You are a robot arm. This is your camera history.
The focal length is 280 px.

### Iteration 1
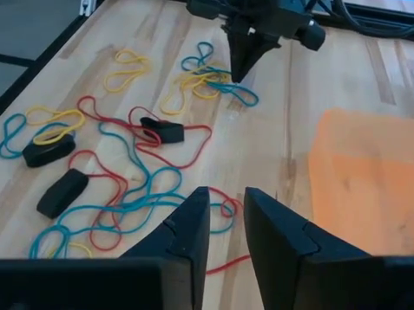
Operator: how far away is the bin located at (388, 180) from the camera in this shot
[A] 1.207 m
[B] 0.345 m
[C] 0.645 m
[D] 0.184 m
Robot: [B] 0.345 m
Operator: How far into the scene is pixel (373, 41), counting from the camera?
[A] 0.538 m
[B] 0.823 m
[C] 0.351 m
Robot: [A] 0.538 m
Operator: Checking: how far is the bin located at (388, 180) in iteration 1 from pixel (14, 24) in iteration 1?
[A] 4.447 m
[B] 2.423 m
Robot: [B] 2.423 m
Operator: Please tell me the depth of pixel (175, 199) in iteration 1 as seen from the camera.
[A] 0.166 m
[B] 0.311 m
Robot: [B] 0.311 m

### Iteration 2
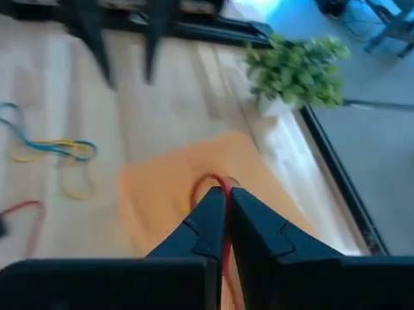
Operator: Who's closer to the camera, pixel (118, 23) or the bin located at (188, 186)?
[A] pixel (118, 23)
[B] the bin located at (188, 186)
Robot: [B] the bin located at (188, 186)
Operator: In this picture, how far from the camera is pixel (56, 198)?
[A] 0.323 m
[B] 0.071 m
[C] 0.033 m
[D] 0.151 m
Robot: [A] 0.323 m
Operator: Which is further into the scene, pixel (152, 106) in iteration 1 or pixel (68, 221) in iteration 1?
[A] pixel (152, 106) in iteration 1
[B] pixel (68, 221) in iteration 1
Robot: [A] pixel (152, 106) in iteration 1
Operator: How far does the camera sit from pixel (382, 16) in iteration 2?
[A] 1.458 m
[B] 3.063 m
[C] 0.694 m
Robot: [B] 3.063 m

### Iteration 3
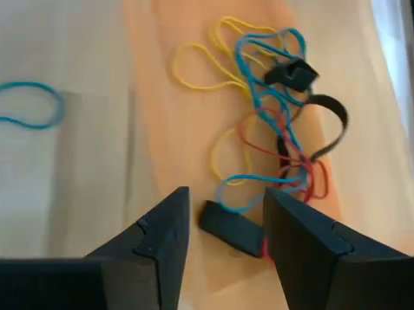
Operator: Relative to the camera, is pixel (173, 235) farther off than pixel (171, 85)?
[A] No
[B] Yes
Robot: [A] No
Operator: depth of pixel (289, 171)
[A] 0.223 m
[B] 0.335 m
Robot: [A] 0.223 m
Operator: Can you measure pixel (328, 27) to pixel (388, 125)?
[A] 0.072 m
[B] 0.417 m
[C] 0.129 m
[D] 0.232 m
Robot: [C] 0.129 m
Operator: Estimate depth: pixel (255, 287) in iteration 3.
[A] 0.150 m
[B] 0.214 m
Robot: [B] 0.214 m
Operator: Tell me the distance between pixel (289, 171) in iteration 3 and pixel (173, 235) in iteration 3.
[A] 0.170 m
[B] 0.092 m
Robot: [A] 0.170 m
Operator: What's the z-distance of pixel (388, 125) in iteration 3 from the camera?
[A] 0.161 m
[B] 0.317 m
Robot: [B] 0.317 m
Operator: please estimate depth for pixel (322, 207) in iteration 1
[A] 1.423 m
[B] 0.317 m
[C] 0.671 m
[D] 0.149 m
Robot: [B] 0.317 m
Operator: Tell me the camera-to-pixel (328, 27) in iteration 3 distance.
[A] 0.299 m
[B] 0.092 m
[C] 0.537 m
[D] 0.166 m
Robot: [A] 0.299 m
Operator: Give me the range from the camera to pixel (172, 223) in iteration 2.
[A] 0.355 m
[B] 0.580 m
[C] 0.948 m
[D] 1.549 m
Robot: [A] 0.355 m
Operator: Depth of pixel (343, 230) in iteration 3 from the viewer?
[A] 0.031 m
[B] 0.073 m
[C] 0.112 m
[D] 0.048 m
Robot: [B] 0.073 m
